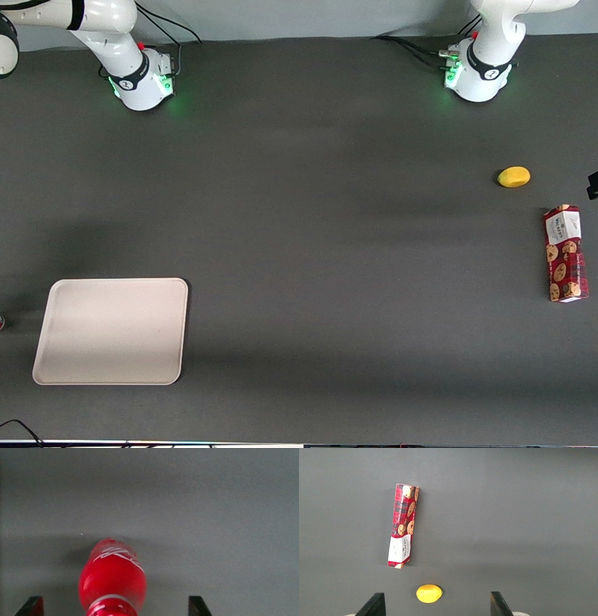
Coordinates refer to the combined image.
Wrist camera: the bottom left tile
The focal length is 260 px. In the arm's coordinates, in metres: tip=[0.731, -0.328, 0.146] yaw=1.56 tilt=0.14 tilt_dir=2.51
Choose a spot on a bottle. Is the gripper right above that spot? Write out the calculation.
Bottle: at (112, 583)
Going straight down, the gripper lands at: (112, 602)
Offset right in the image: about 0.000 m
Offset up in the image: about 0.009 m
Image right, in the arm's axes = (cos(yaw), sin(yaw)) = (cos(1.56), sin(1.56)) = (0.011, 1.000)
Image up, in the arm's axes = (-sin(yaw), cos(yaw)) = (-1.000, 0.011)
Move = offset right * image right + offset up * image up = 0.000 * (0.011, 1.000) + 0.009 * (-1.000, 0.011) = (-0.009, 0.000) m
New position = tip + move = (0.731, -0.328) + (-0.009, 0.000) = (0.722, -0.328) m
Length of the move = sqrt((-0.009)^2 + 0.000^2) = 0.009 m
Lined up (within 0.02 m)? 0.009 < 0.02, so yes
